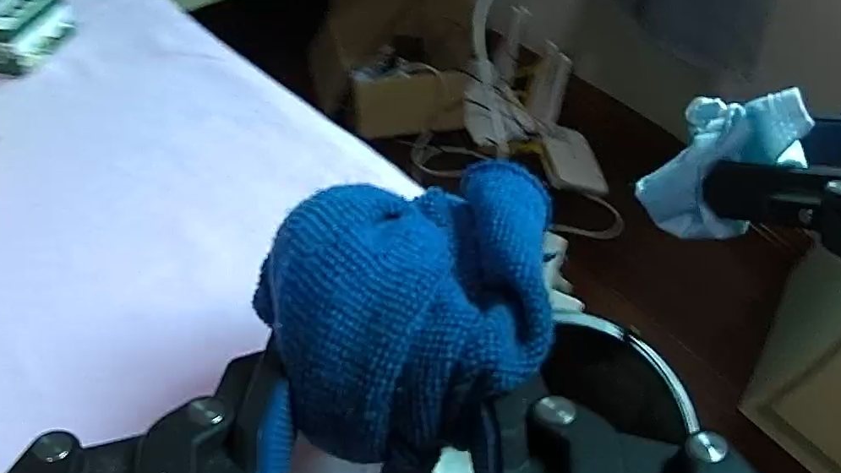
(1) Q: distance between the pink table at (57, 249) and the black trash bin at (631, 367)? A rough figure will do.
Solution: Around 417 millimeters
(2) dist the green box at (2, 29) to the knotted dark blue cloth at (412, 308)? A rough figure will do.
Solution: Around 308 millimeters
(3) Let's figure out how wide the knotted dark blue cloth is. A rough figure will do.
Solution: Around 50 millimeters
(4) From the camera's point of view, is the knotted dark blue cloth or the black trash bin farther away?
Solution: The black trash bin
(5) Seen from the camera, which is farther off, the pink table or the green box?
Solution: The green box
